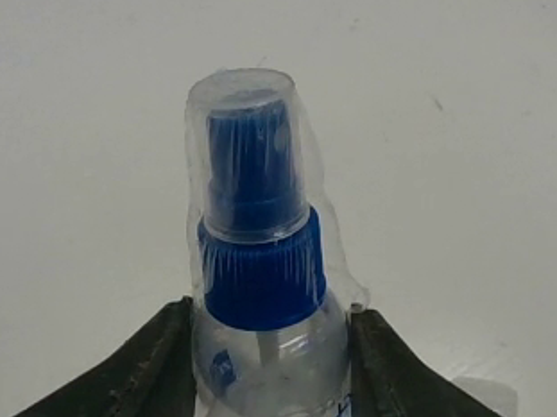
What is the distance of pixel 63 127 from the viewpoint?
1.252ft

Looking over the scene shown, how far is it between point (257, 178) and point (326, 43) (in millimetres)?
339

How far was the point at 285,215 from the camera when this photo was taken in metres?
0.12

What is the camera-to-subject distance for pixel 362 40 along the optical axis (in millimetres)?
443

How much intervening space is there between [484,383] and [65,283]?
8.18 inches

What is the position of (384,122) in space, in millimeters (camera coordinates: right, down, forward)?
(62, -50, 411)

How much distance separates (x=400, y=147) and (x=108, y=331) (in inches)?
7.52

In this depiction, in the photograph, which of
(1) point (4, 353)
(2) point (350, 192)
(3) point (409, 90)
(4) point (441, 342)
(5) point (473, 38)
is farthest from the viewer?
(5) point (473, 38)

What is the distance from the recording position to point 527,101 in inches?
17.11

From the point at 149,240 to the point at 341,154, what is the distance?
0.386 ft

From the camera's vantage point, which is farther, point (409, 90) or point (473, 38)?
point (473, 38)

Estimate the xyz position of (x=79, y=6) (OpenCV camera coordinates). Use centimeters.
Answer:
(-11.8, -12.0, 42.7)

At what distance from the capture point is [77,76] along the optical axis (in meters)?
0.40

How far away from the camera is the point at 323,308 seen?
0.13 m

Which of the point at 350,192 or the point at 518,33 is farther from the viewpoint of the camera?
the point at 518,33

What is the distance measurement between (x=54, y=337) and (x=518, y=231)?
0.812 ft

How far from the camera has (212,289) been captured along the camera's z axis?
12.4 centimetres

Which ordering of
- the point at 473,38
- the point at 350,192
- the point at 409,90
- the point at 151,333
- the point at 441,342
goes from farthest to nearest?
the point at 473,38 → the point at 409,90 → the point at 350,192 → the point at 441,342 → the point at 151,333

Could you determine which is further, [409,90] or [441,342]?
[409,90]

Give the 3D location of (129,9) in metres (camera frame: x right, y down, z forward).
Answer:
(-0.089, -0.120, 0.431)

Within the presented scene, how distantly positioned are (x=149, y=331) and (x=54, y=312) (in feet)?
0.71

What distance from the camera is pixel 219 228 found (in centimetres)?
11.9

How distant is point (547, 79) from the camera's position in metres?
0.45
